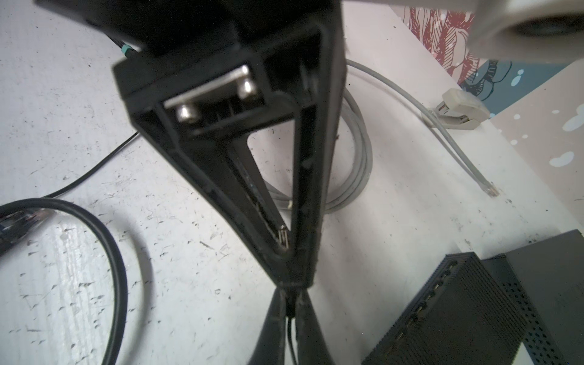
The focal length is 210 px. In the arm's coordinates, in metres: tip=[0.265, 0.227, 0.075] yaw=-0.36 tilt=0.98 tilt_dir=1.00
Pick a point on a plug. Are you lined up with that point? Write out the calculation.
Plug: at (290, 308)
Going straight down, the gripper lands at: (261, 295)
Error right in the picture: about -0.003 m
Error up in the picture: about -0.003 m
Picture right, in the arm's axes = (cos(yaw), sin(yaw)) = (cos(-0.36), sin(-0.36)) = (0.936, -0.352)
Picture up, in the arm's axes = (-sin(yaw), cos(yaw)) = (0.352, 0.936)
Move = error right * picture right + error up * picture up = -0.003 * (0.936, -0.352) + (-0.003) * (0.352, 0.936) = (-0.004, -0.002) m
Goal = tip + move = (0.265, 0.227) + (-0.004, -0.002) = (0.261, 0.225) m
Length of the move = sqrt((-0.004)^2 + (-0.002)^2) = 0.004 m
Lined up (within 0.02 m)? 0.004 < 0.02, so yes
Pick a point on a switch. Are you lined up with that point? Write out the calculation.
Switch: at (458, 315)
Going straight down, the gripper lands at: (261, 295)
Error right in the picture: about 0.153 m
Error up in the picture: about -0.014 m
Picture right, in the arm's axes = (cos(yaw), sin(yaw)) = (cos(-0.36), sin(-0.36)) = (0.936, -0.352)
Picture up, in the arm's axes = (-sin(yaw), cos(yaw)) = (0.352, 0.936)
Move = error right * picture right + error up * picture up = 0.153 * (0.936, -0.352) + (-0.014) * (0.352, 0.936) = (0.138, -0.067) m
Goal = tip + move = (0.265, 0.227) + (0.138, -0.067) = (0.403, 0.160) m
Length of the move = sqrt(0.138^2 + (-0.067)^2) = 0.153 m
Lined up (within 0.02 m)? 0.153 >= 0.02, so no
